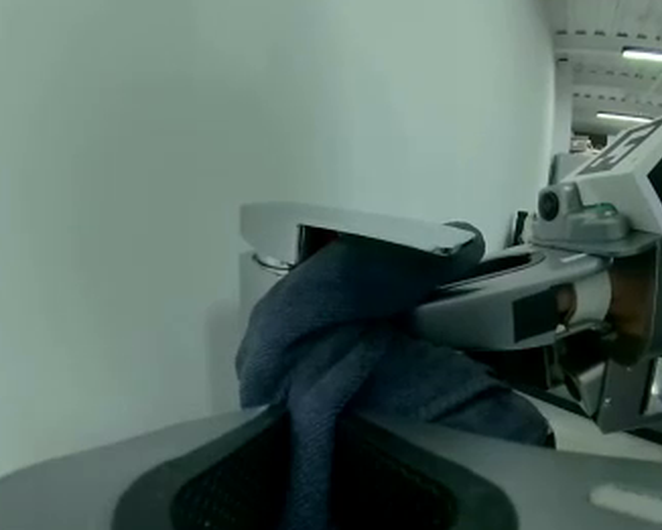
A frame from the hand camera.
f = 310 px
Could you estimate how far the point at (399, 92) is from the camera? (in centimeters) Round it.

roughly 32 cm

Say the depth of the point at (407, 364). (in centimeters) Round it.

roughly 12 cm

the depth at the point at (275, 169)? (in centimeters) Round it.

roughly 21 cm

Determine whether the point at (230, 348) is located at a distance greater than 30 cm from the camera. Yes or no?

no

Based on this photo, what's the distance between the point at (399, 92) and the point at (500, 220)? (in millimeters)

roughly 826 mm

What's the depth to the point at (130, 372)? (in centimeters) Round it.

roughly 16 cm

